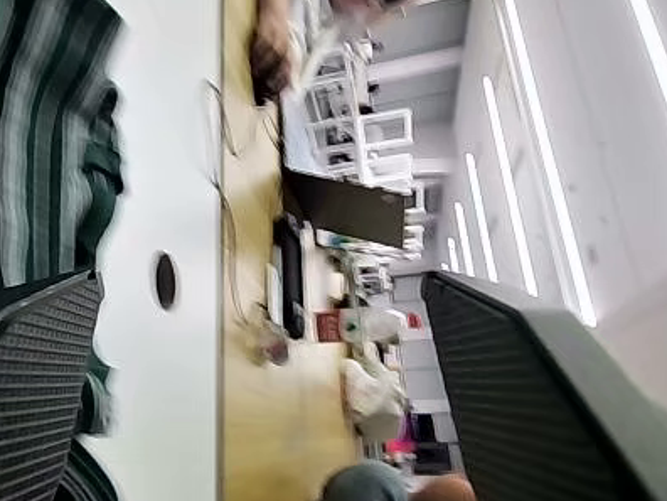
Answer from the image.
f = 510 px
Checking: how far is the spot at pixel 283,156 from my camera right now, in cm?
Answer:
approximately 95.3cm
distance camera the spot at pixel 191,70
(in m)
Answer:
approximately 0.514m
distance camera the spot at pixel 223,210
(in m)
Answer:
approximately 0.562m
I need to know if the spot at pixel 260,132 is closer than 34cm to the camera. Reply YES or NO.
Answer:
NO
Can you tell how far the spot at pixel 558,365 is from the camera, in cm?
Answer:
approximately 6.6cm
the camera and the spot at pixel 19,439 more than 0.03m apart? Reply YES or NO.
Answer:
YES
